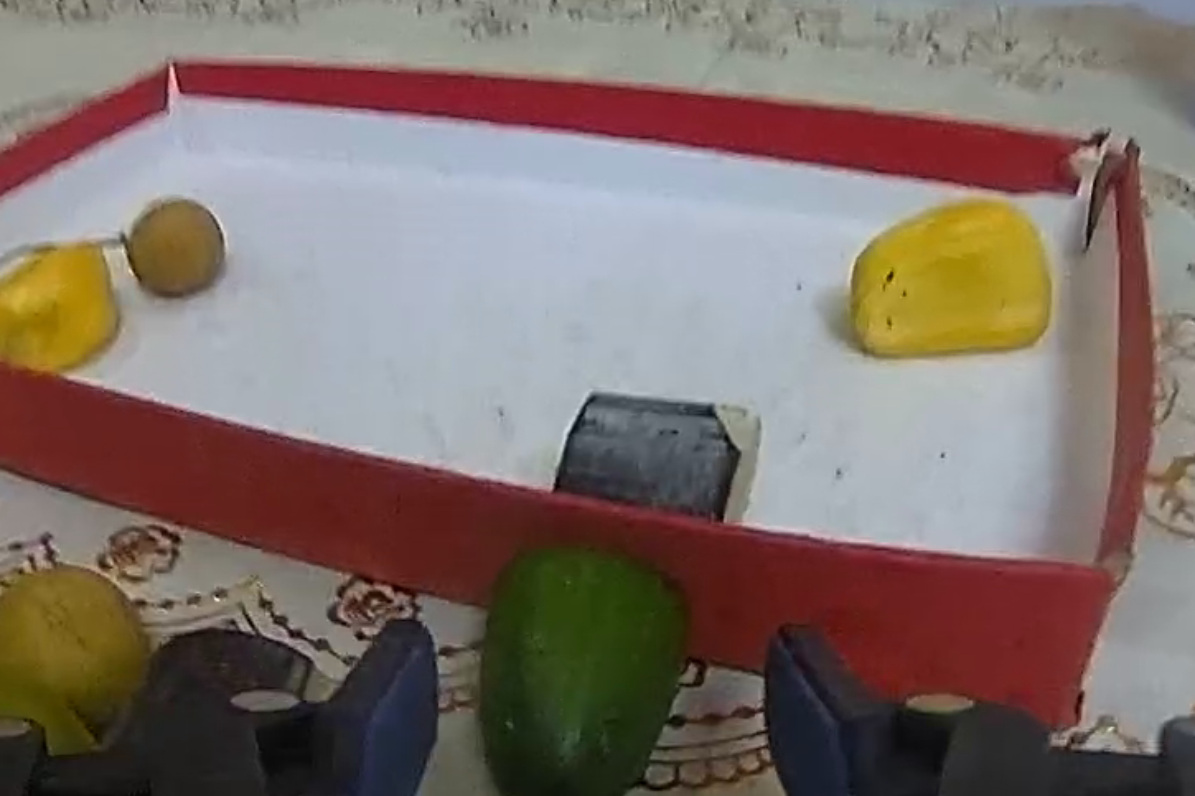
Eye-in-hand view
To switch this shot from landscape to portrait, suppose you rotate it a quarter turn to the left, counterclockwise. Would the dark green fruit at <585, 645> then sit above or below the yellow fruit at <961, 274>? below
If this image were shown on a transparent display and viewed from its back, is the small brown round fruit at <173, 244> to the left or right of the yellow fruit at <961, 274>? right
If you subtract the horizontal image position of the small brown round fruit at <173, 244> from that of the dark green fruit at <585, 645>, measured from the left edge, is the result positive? yes
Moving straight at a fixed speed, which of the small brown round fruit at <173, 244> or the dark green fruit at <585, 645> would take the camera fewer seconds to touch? the dark green fruit
